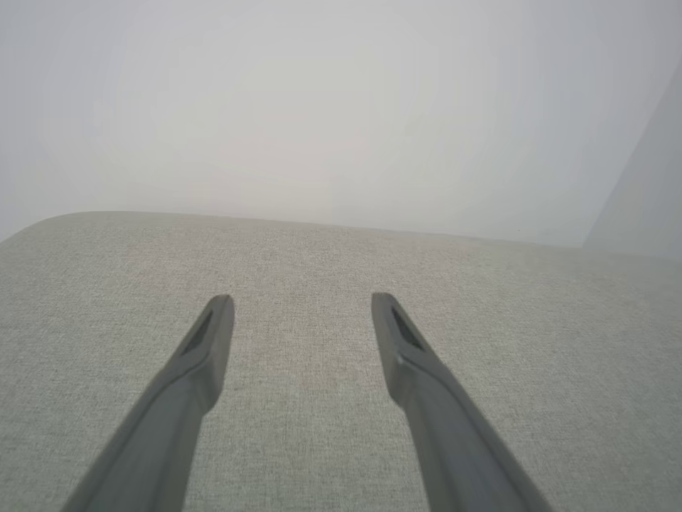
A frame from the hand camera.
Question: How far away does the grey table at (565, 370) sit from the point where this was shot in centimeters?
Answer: Close to 29.8 centimetres.

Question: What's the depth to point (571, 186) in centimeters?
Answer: Looks like 74.4 centimetres.

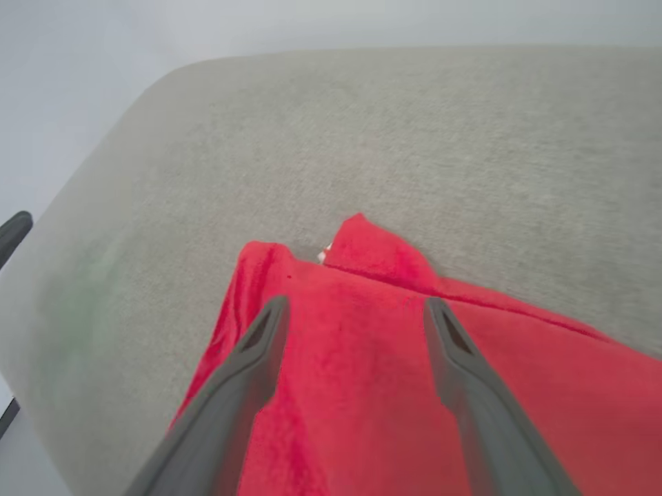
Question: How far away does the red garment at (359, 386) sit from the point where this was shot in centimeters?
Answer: Close to 15.7 centimetres.

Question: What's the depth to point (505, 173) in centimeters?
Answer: Looks like 20.3 centimetres.

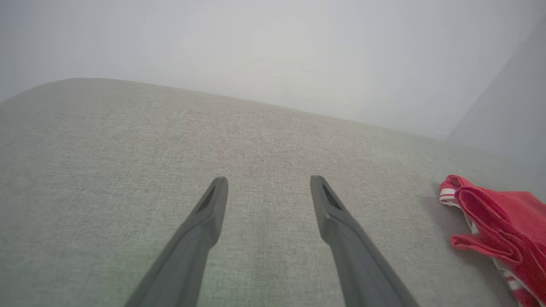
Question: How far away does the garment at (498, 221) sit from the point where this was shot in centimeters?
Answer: Close to 17.9 centimetres.

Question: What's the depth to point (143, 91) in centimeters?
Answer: Looks like 34.1 centimetres.

